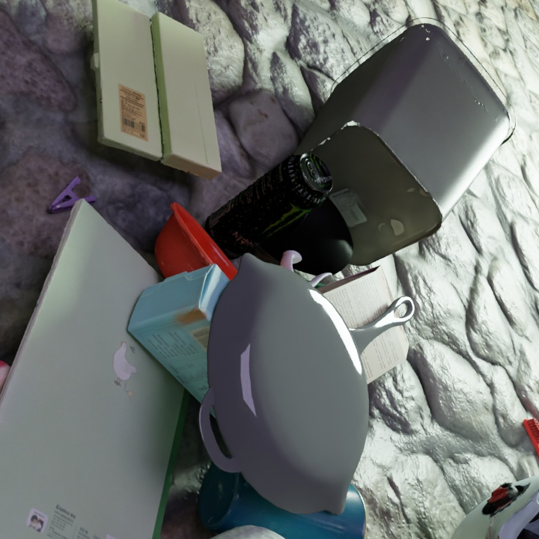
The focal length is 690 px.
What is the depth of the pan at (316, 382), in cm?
58.3
